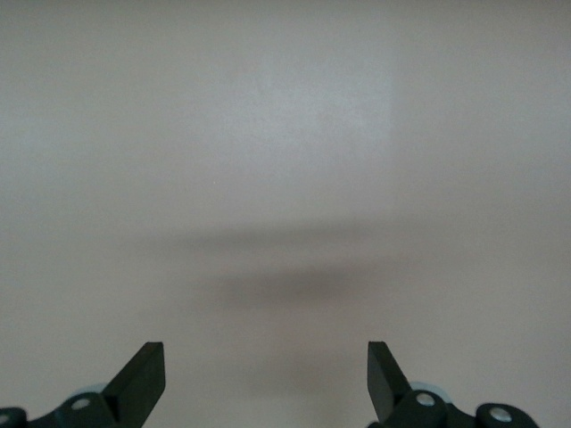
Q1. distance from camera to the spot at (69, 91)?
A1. 0.513 meters

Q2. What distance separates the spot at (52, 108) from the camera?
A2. 0.517 meters

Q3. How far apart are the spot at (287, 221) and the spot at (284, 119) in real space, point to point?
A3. 0.156 meters

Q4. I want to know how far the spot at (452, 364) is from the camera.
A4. 0.578 meters

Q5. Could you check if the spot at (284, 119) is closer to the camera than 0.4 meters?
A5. no

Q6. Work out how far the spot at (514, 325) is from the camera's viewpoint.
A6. 0.567 meters

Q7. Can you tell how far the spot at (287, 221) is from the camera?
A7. 0.544 meters

